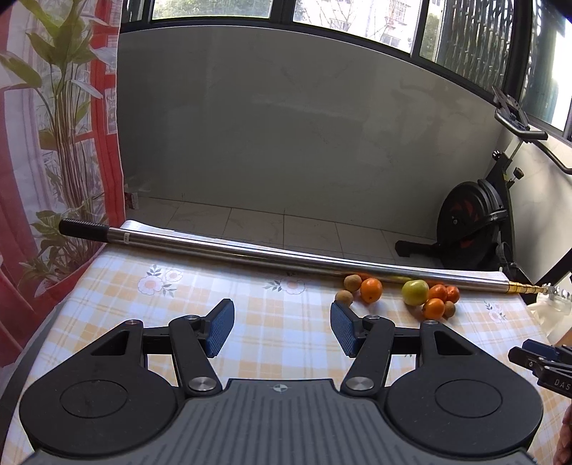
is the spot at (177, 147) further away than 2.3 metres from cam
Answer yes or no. No
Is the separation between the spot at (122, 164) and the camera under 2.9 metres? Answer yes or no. Yes
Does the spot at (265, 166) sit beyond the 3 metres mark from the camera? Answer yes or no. No
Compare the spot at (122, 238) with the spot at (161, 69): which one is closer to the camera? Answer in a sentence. That's the spot at (122, 238).
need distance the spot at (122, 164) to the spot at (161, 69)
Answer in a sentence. They're about 0.58 metres apart.
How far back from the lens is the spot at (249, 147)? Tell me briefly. Roughly 1.28 metres.
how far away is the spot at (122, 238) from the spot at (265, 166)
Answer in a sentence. That's roughly 1.04 metres.
